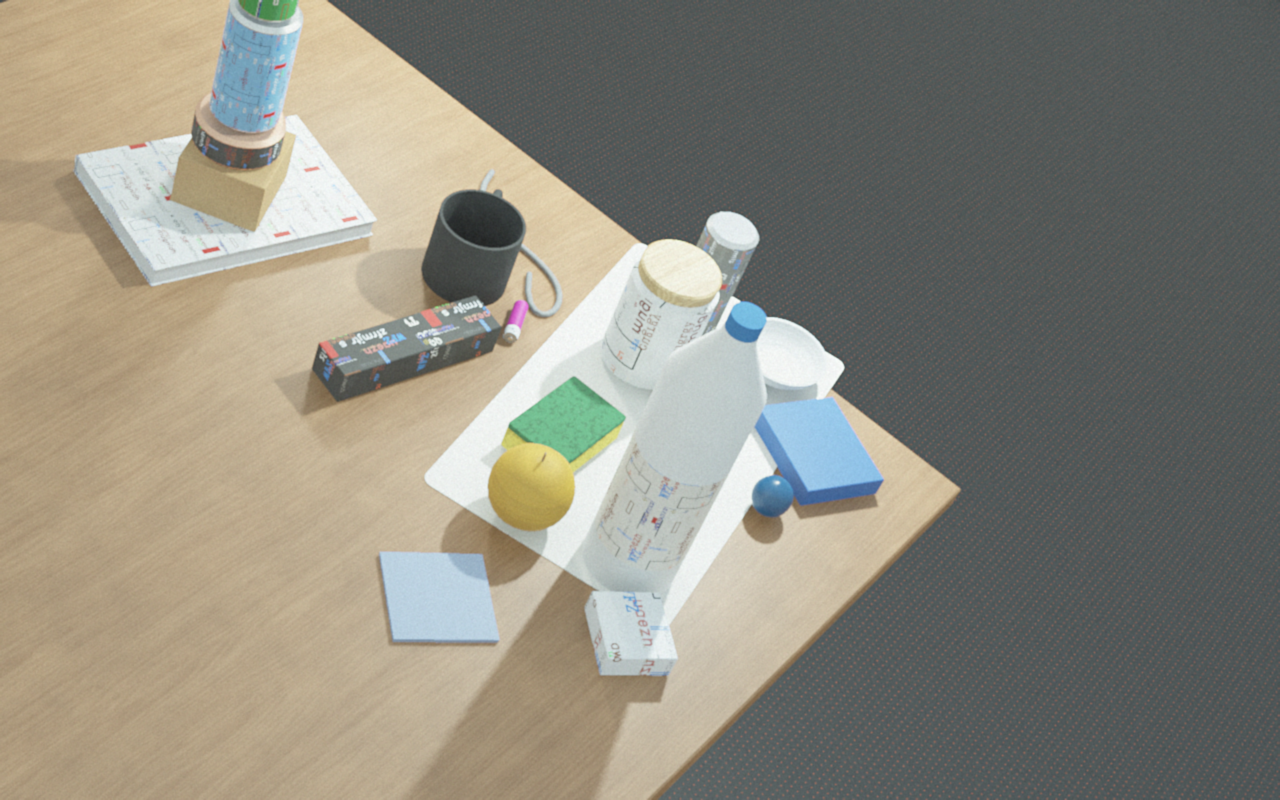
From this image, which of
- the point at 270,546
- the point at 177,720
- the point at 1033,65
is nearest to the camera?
the point at 177,720

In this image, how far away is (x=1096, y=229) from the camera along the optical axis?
3.756m

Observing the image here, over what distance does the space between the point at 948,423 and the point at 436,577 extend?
172.3 cm

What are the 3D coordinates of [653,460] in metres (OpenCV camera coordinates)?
(0.011, 0.050, 1.589)

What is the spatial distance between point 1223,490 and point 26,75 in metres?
2.192

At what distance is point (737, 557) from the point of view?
1772 millimetres

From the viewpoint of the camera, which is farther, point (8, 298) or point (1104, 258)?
point (1104, 258)

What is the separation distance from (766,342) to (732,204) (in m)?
1.493

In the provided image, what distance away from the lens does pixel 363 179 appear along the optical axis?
197.1 centimetres

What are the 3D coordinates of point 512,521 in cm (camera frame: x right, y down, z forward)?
(-11.1, 10.6, 167.9)

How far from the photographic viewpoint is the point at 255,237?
72.13 inches

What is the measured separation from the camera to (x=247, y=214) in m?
1.822

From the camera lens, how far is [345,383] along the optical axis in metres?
1.733

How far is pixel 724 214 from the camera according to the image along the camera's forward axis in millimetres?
1894

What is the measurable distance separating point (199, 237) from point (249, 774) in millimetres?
570

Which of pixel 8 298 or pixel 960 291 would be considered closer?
pixel 8 298

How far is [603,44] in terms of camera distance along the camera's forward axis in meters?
3.662
